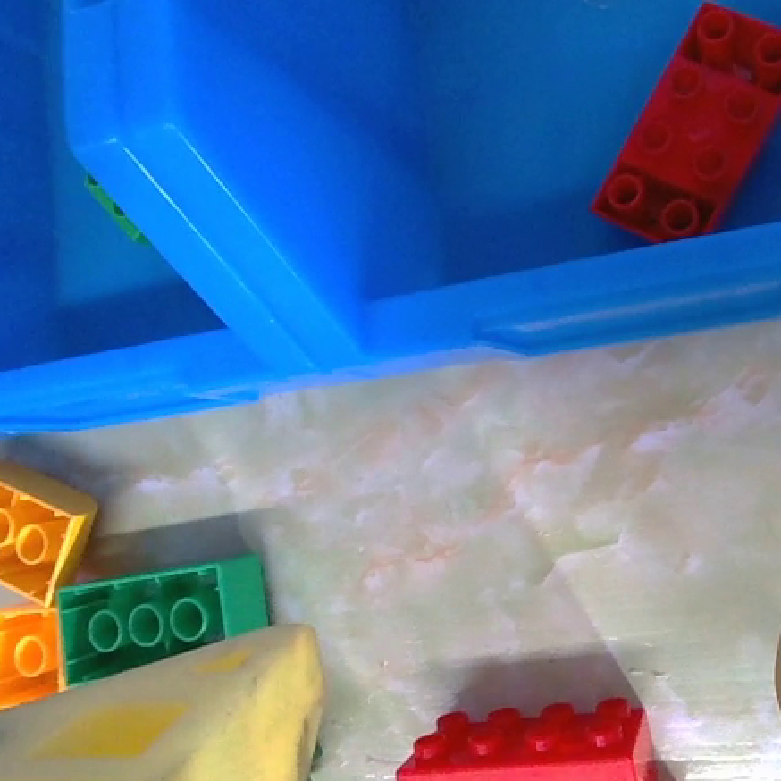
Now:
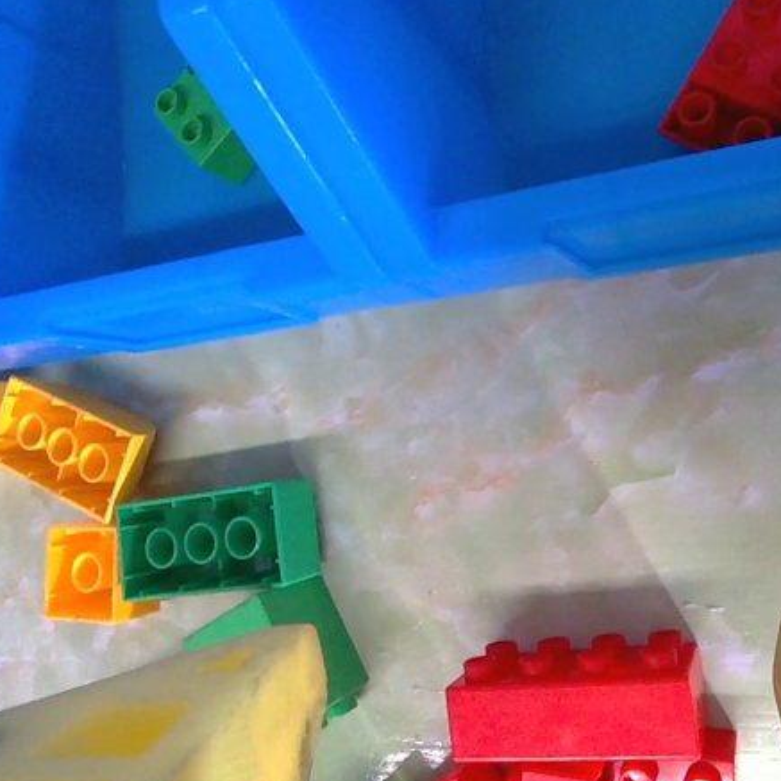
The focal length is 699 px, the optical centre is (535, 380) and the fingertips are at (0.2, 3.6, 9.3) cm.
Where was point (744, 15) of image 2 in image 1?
[669, 98]
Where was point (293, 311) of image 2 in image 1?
[231, 397]
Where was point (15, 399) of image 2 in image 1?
out of view
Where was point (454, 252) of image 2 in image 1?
[385, 346]
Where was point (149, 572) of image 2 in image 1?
[93, 656]
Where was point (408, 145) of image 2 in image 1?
[335, 245]
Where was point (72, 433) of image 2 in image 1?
[8, 513]
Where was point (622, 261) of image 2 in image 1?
[558, 343]
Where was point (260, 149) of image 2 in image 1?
[181, 262]
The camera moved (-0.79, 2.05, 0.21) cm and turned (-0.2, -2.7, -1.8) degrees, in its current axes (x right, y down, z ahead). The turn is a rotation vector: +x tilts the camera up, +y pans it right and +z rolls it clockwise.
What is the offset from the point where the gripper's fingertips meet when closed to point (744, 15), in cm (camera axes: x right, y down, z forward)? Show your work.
Match in image 1: (669, 98)
Lens distortion: small
With the camera's turn undone = (669, 98) rotated by (0.2, 2.7, 1.8) degrees = (713, 97)
Shift in y = 97 - 15 = 82 px
Pixels from centre = 97 - 380 = -283 px
Depth = (focal length * move down - pixels from centre * move ahead) / shift = (699 * 2.05 - (-283) * 0.21) / 82 = (1432.95 - (-59.43)) / 82 = 1492.38 / 82 = 18.2 cm
Right of the camera = (x - centre x) * depth / focal length = (744 - 535) * 18.2 / 699 = 5.4 cm
Down from the camera = (y - centre y) * depth / focal length = (15 - 380) * 18.2 / 699 = -9.5 cm
From the fingertips = (right, down, depth) - fingertips = (5.4, -9.5, 18.2) - (0.2, 3.6, 9.3) = (5.2, -13.1, 8.9) cm
Is that point where the fingertips would close? no
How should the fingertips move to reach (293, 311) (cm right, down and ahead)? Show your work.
Match in image 1: (231, 397)
Lens distortion: small
With the camera's turn undone = (231, 397) rotated by (0.2, 2.7, 1.8) degrees = (269, 385)
Shift in y = 385 - 311 = 74 px
Pixels from centre = 385 - 380 = 5 px
Depth = (focal length * move down - pixels from centre * move ahead) / shift = (699 * 2.05 - 5 * 0.21) / 74 = (1432.95 - 1.05) / 74 = 1431.9 / 74 = 19.4 cm
Right of the camera = (x - centre x) * depth / focal length = (293 - 535) * 19.4 / 699 = -6.7 cm
Down from the camera = (y - centre y) * depth / focal length = (311 - 380) * 19.4 / 699 = -1.9 cm
From the fingertips = (right, down, depth) - fingertips = (-6.7, -1.9, 19.4) - (0.2, 3.6, 9.3) = (-6.9, -5.5, 10.1) cm
Is that point where the fingertips would close? no
